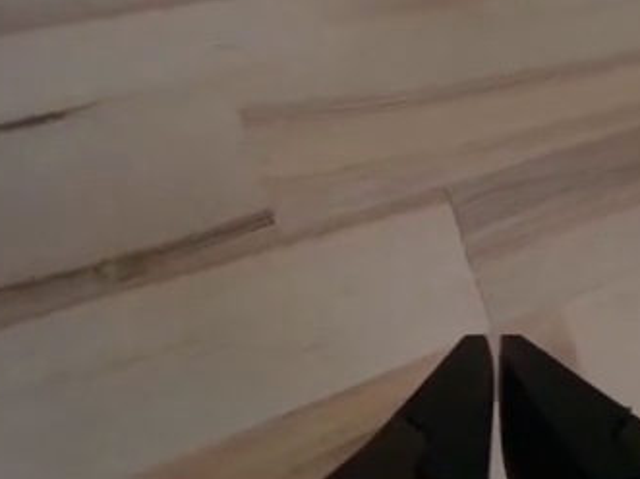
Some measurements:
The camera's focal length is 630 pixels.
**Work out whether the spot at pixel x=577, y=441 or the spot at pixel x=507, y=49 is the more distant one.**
spot at pixel x=507, y=49

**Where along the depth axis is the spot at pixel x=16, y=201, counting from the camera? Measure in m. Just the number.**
0.167

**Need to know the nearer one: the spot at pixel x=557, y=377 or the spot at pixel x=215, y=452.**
spot at pixel x=557, y=377

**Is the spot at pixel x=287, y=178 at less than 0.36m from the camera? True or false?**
True

